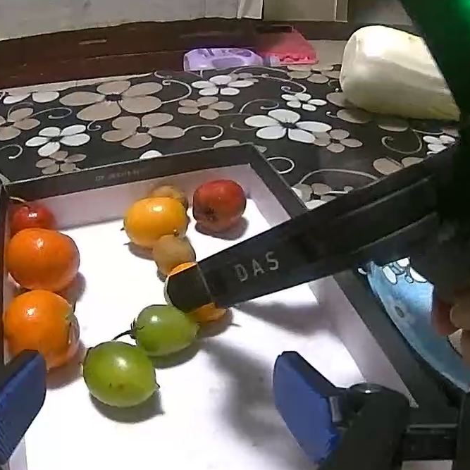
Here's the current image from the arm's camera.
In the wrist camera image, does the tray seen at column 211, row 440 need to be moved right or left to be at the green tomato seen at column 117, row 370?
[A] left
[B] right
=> A
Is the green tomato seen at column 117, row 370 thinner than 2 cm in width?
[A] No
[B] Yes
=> A
